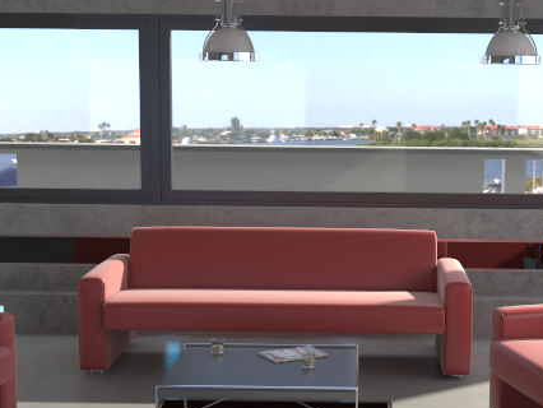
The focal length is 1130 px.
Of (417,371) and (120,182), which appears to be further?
(120,182)

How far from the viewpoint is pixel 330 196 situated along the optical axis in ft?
29.7

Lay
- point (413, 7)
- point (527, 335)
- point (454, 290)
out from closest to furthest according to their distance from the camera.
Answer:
1. point (527, 335)
2. point (454, 290)
3. point (413, 7)

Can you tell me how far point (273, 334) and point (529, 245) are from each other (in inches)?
84.7

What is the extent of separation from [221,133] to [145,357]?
202 centimetres

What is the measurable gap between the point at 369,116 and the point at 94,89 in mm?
2189

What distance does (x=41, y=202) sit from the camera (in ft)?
30.2

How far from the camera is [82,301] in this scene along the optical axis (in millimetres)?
7527

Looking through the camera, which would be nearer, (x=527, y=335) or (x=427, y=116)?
(x=527, y=335)

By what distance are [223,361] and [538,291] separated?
3589mm

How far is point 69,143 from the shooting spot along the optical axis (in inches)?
363

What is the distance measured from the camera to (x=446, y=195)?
898 centimetres

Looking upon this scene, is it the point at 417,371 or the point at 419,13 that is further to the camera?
the point at 419,13

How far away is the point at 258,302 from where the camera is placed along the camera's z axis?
740 centimetres

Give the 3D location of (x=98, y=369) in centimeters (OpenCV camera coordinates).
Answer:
(-114, 110, 758)

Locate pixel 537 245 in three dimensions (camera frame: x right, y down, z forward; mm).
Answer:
(2113, 328, 8863)

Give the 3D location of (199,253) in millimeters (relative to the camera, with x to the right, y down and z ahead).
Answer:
(-517, 357, 8226)

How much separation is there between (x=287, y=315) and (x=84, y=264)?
243 centimetres

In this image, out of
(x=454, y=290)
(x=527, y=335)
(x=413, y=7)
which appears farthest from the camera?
(x=413, y=7)

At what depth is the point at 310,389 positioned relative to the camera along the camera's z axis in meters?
5.64

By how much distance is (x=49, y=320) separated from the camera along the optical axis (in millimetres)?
8914

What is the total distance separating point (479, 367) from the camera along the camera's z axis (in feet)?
25.3

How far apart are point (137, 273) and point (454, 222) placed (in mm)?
2531
